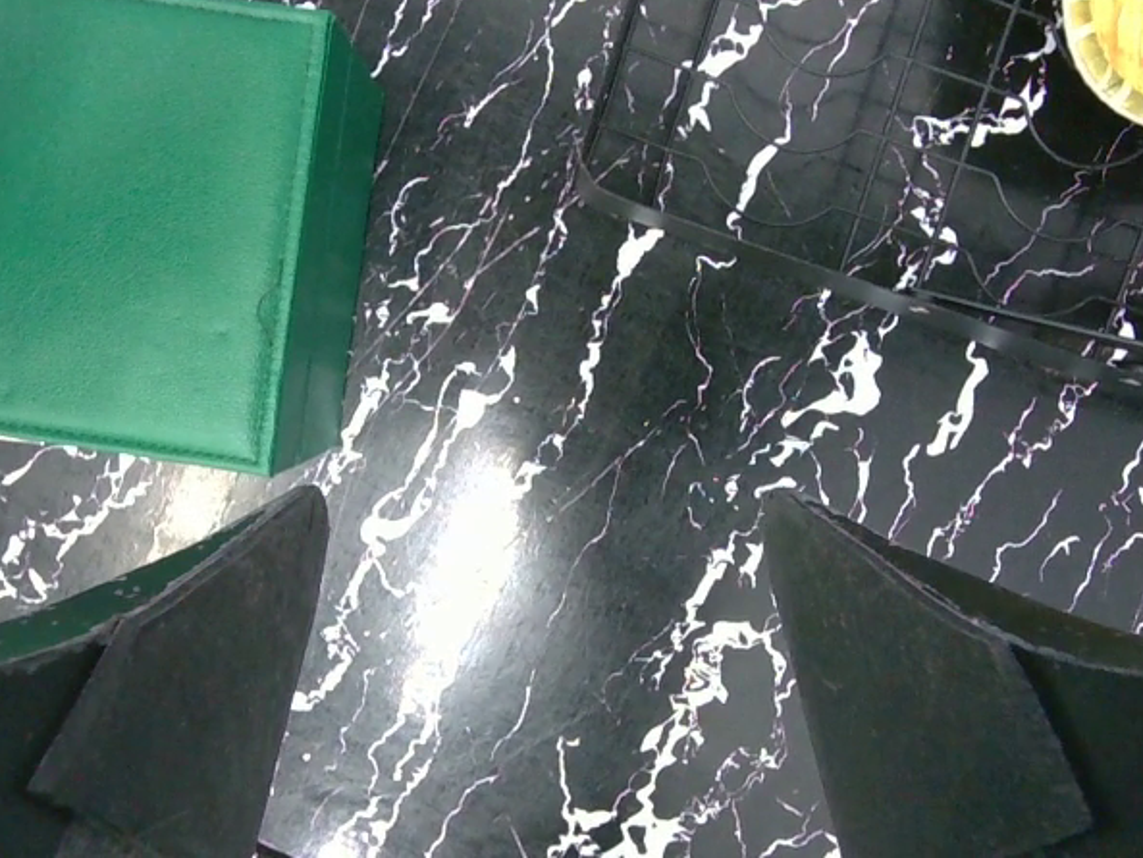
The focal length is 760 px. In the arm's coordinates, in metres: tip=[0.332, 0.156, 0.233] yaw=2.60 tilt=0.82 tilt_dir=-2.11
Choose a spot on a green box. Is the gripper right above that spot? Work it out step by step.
Green box: pixel (151, 155)
Spot straight below the gripper: (550, 421)
Offset right in the image ≈ -0.144 m
Offset up in the image ≈ 0.105 m
Image right, in the arm's axes = (cos(yaw), sin(yaw)) = (cos(2.60), sin(2.60)) = (-0.857, 0.516)
Image up, in the arm's axes = (-sin(yaw), cos(yaw)) = (-0.516, -0.857)
Move = offset right × image right + offset up × image up = -0.144 × (-0.857, 0.516) + 0.105 × (-0.516, -0.857) = (0.069, -0.164) m
Target = tip + move = (0.332, 0.156) + (0.069, -0.164) = (0.401, -0.008) m
Distance to move = √(0.069² + (-0.164)²) = 0.178 m
Lined up (within 0.02 m)? 0.178 ≥ 0.02, so no
